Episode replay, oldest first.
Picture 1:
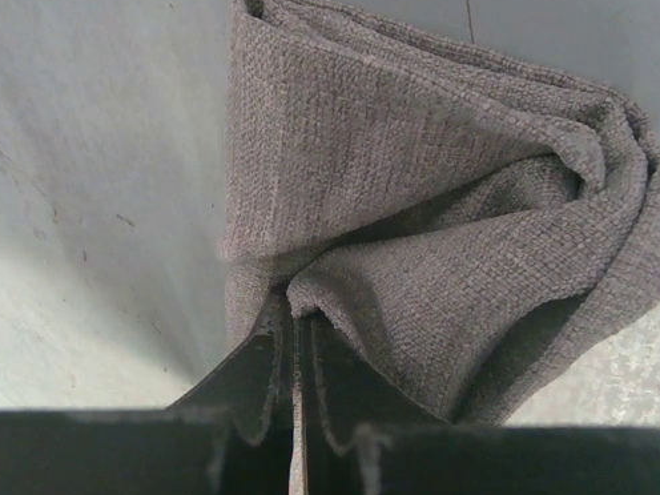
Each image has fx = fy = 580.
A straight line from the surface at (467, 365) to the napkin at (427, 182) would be 0.039 metres long.
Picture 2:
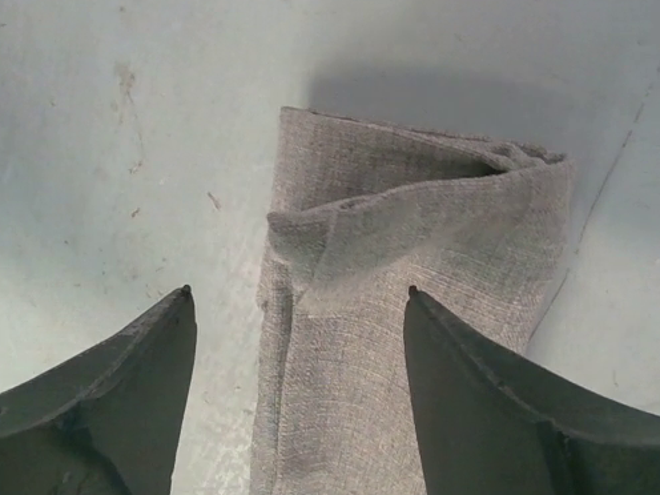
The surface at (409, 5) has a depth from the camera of 0.170 metres.
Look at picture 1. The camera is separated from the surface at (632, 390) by 0.148 metres.
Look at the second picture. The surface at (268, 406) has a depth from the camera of 0.211 metres.
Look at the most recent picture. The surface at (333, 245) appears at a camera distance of 0.163 metres.
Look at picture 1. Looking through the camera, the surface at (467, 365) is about 0.122 metres away.
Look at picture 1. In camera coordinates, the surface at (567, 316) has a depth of 0.117 metres.
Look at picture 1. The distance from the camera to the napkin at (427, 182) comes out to 0.117 metres.
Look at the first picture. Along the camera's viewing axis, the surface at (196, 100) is 0.143 metres out.
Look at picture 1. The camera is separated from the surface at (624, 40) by 0.098 metres.
